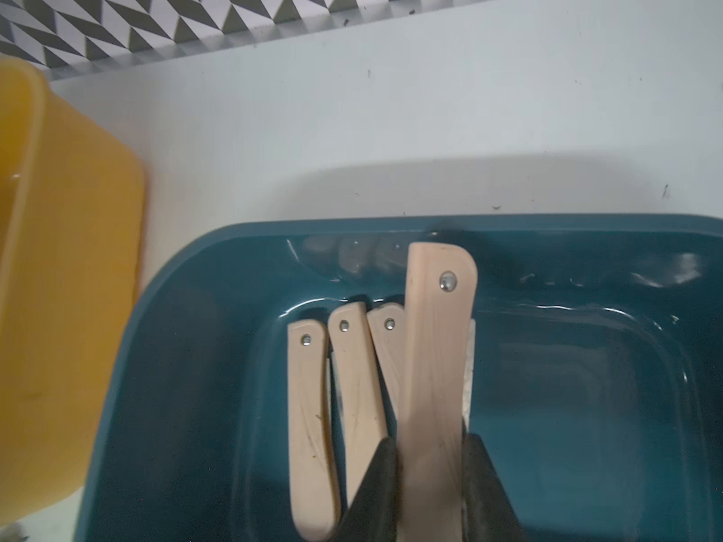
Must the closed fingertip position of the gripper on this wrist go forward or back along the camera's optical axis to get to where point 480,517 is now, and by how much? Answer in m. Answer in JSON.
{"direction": "back", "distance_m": 0.033}

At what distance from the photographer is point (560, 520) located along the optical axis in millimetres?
109

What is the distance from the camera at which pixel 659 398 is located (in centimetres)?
10.8

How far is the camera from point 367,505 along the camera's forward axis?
0.066m

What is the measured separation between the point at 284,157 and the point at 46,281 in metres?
0.132

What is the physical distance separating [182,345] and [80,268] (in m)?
0.089

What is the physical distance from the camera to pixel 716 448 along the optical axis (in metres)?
0.096

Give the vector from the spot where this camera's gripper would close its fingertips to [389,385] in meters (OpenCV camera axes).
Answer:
(-0.004, -0.004, 0.044)

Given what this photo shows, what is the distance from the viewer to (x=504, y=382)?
0.416 feet

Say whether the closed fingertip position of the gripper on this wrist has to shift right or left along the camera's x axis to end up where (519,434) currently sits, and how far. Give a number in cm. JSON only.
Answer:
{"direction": "right", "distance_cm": 5.1}

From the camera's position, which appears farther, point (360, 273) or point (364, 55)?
point (364, 55)

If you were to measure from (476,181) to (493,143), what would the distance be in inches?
0.95

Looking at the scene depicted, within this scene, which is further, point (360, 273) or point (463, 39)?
point (463, 39)

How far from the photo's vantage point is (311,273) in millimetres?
148

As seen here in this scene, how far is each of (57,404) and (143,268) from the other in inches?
3.23

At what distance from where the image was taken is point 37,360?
15.9cm

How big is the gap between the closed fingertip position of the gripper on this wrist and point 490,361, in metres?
0.059

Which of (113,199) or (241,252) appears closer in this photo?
(241,252)

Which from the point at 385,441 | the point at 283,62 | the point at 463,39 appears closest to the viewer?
the point at 385,441

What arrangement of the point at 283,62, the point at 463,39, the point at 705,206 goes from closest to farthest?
the point at 705,206, the point at 463,39, the point at 283,62

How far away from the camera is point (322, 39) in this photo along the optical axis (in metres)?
0.222

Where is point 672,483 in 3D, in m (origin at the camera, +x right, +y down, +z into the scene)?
(0.119, 0.076, 0.100)

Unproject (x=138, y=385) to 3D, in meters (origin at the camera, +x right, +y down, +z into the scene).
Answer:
(-0.084, 0.041, 0.127)

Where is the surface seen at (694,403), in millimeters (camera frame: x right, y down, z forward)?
(132, 49, 104)

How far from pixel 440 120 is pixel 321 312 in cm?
12.7

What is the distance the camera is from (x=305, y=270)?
0.481 ft

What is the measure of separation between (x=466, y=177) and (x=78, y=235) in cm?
21.1
